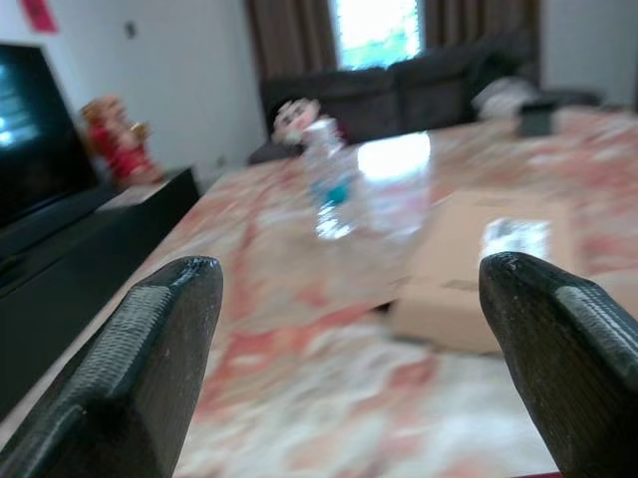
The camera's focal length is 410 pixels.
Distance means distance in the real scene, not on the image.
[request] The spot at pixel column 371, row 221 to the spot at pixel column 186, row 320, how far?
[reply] Close to 47.6 centimetres.
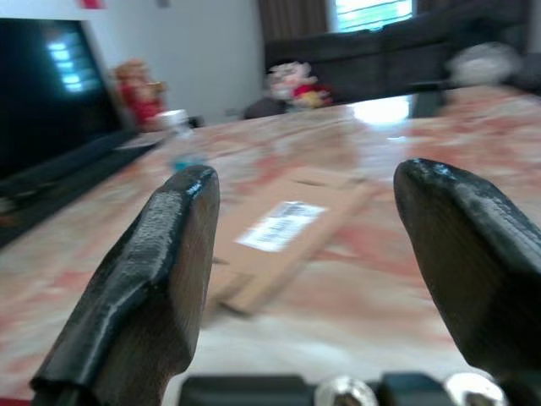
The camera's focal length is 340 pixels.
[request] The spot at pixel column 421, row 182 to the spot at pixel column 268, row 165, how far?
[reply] Close to 55.5 centimetres.
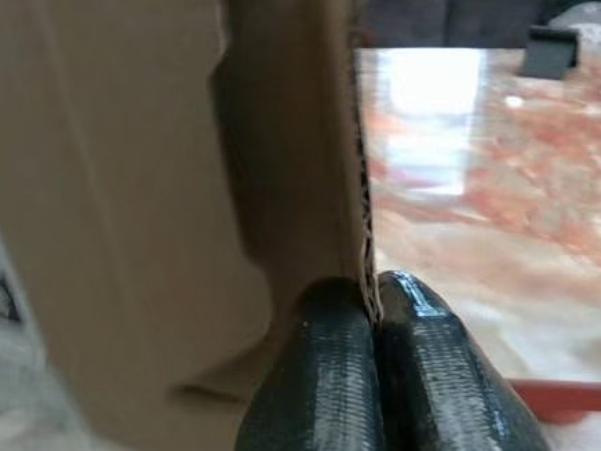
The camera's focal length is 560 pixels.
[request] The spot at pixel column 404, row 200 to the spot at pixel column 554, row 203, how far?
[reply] Close to 11.1 centimetres.
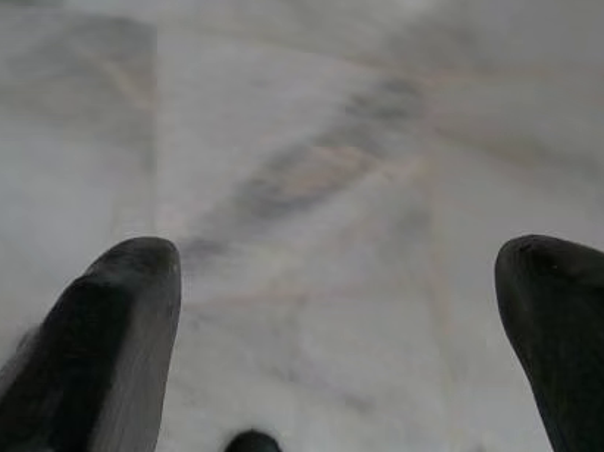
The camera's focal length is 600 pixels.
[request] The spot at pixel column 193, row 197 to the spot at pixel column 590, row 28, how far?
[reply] Close to 59.7 centimetres.
